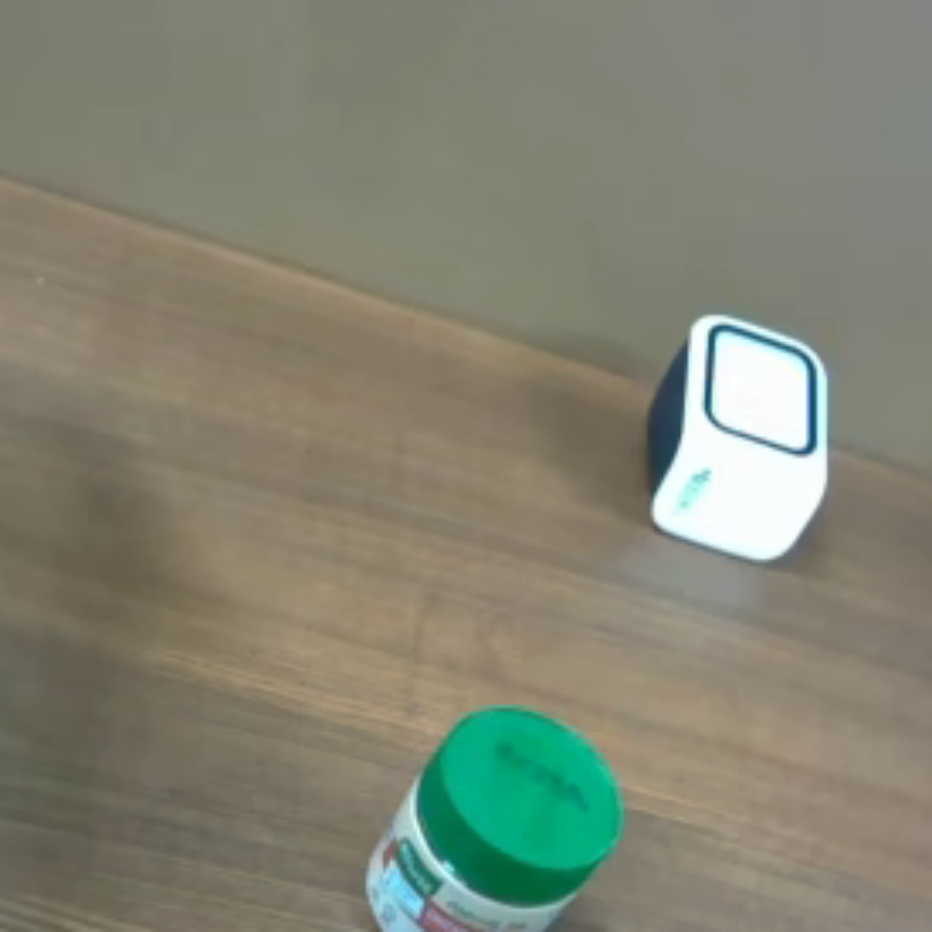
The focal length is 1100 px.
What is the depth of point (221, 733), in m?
0.458
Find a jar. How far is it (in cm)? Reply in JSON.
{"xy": [499, 842], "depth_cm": 35.2}
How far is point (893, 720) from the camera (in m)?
0.584
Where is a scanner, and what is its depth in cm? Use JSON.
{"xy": [737, 438], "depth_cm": 61.7}
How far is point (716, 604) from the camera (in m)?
0.611
